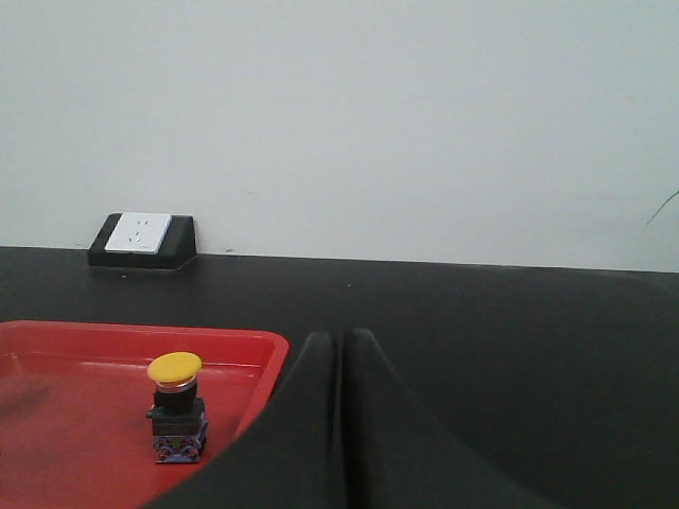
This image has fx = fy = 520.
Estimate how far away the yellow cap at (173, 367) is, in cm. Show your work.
True size ≈ 3.8 cm
Opposite edges: (149, 367), (201, 367)
Apparent size = 201 - 149 = 52 px
Distance from the camera = focal length × true size / apparent size = 520 × 3.8 / 52 = 38.0 cm
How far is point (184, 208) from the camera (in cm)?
90.9
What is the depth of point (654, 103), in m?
0.782
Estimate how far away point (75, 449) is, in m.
0.417
